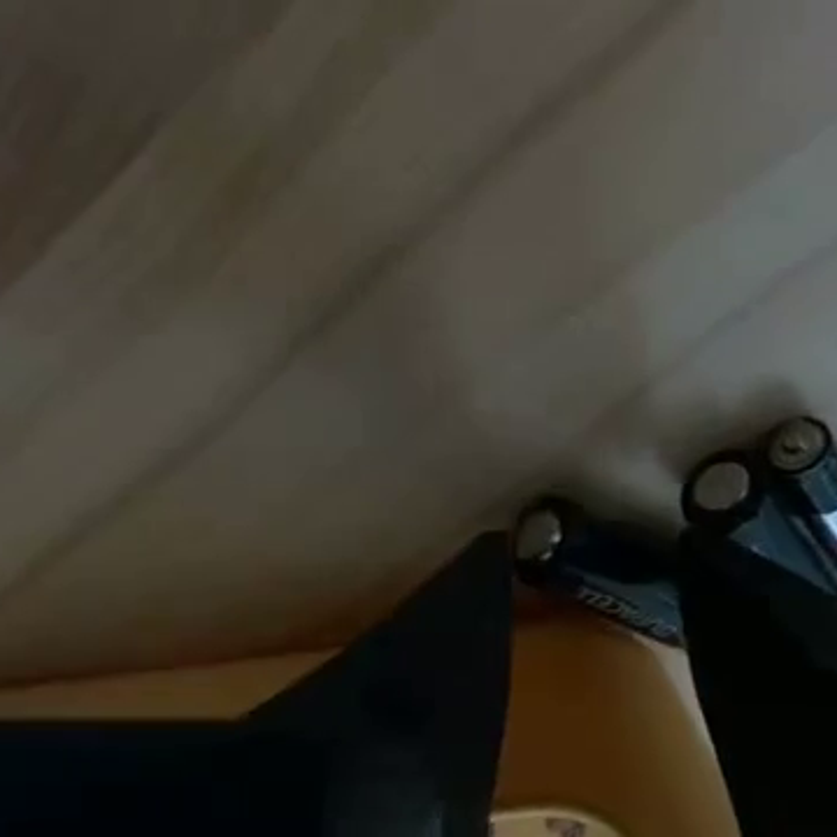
**Question:** With depth held fixed, what translation aligns the gripper with the dark battery at pixel (598, 561)? (Unit: m)
**Answer:** right: 0.002 m and down: 0.003 m

